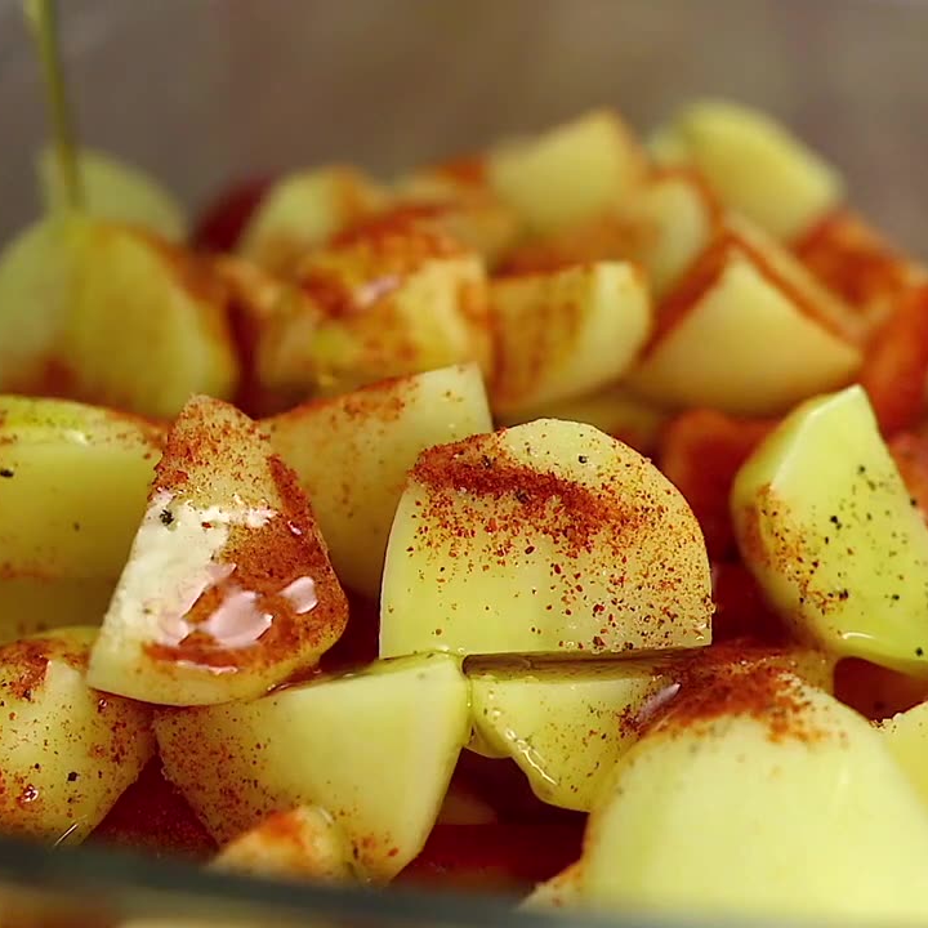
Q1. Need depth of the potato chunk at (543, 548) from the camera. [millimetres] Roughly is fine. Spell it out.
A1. Two hundred seventeen millimetres.

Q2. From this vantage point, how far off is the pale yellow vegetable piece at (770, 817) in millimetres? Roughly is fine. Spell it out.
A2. One hundred eighty-nine millimetres.

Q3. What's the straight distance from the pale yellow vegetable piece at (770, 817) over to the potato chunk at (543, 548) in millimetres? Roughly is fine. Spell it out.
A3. Forty-three millimetres.

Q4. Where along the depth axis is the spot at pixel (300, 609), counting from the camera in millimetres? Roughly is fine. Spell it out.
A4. Two hundred eleven millimetres.

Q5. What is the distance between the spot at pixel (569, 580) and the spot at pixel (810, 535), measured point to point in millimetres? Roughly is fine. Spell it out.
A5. Thirty-three millimetres.

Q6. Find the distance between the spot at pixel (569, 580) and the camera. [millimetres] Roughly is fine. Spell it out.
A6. Two hundred sixteen millimetres.

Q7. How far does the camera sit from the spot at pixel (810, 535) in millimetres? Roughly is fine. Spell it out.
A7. Two hundred thirty-one millimetres.

